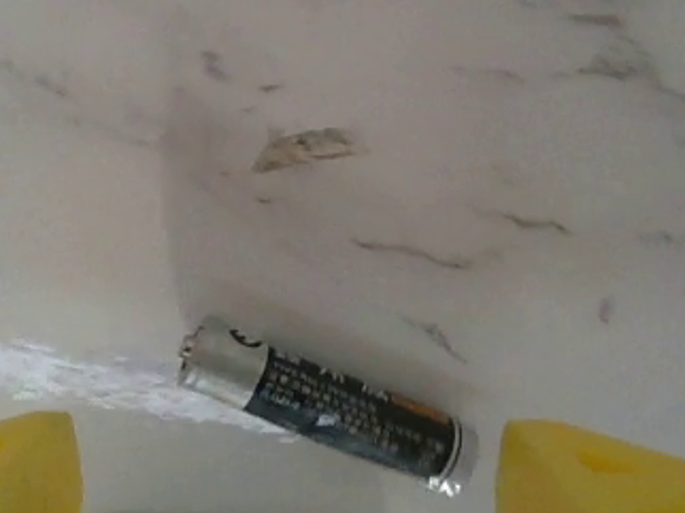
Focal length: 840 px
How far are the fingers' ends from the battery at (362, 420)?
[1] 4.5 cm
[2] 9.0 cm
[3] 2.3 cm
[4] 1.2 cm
3
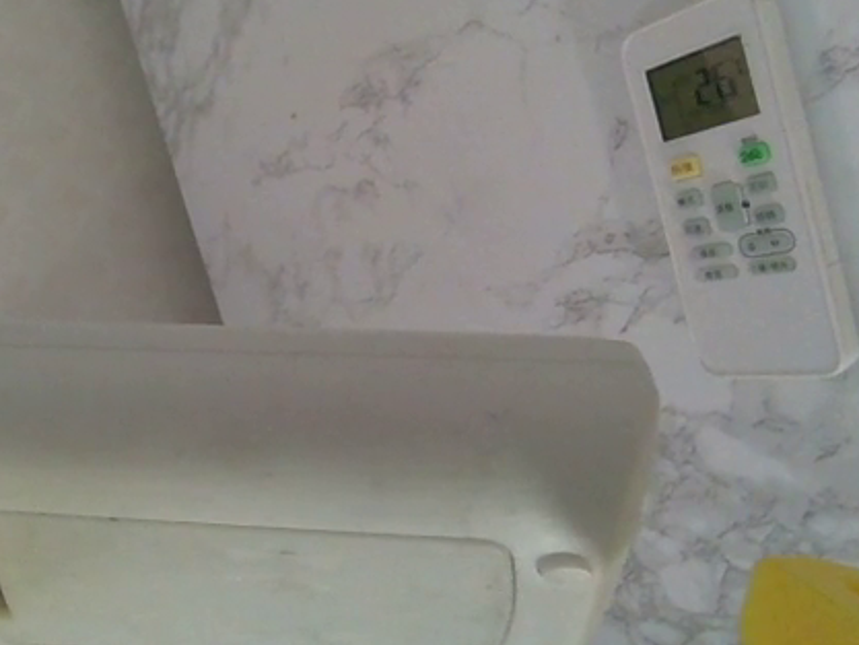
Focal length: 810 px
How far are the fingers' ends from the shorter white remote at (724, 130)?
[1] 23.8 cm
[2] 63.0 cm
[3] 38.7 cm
1
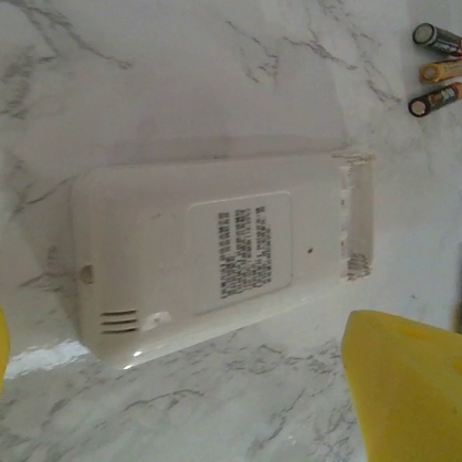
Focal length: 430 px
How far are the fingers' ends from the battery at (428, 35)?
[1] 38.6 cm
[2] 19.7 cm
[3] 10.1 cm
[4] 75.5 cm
2
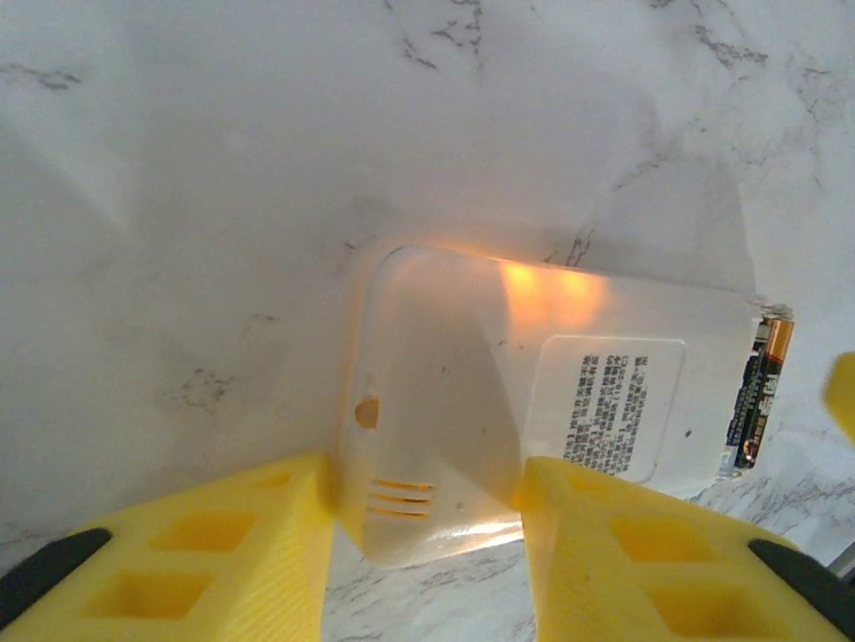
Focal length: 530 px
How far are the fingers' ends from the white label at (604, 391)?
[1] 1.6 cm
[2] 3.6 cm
2
